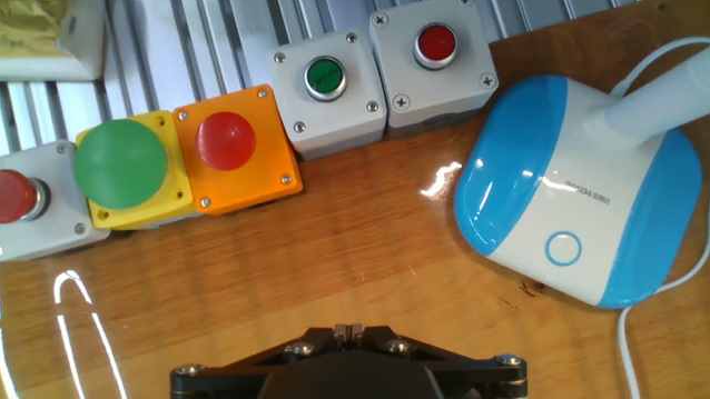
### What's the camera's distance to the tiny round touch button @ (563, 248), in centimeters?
Approximately 37 centimeters.

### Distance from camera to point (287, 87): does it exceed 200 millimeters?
Yes.

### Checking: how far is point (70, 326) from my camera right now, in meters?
Approximately 0.40 meters.

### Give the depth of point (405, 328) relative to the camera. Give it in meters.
Approximately 0.40 meters.

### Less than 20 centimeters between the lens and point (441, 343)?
No.

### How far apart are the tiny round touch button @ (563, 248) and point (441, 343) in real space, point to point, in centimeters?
Approximately 12 centimeters.

